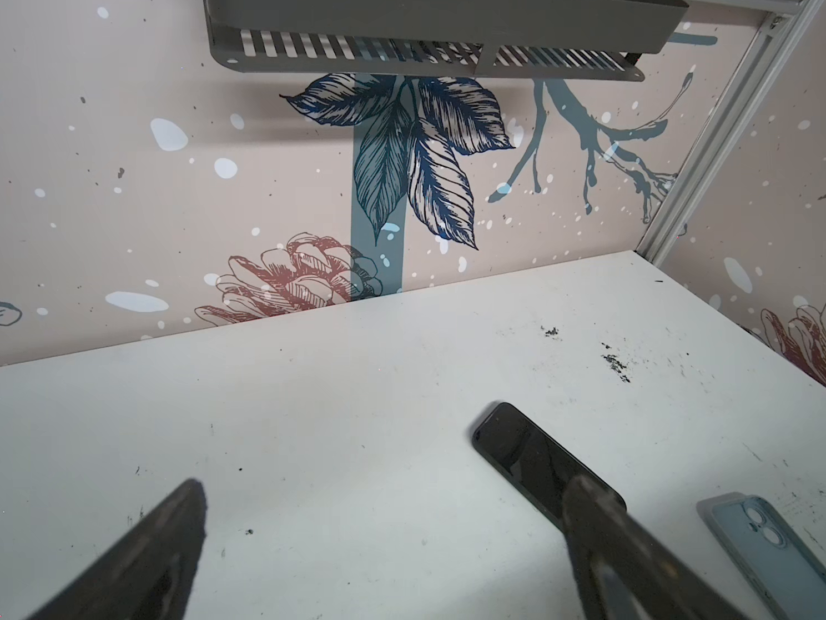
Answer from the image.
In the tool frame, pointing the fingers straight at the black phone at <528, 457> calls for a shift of 15.9 cm right and 25.1 cm down.
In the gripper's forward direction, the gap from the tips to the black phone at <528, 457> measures 21.7 cm.
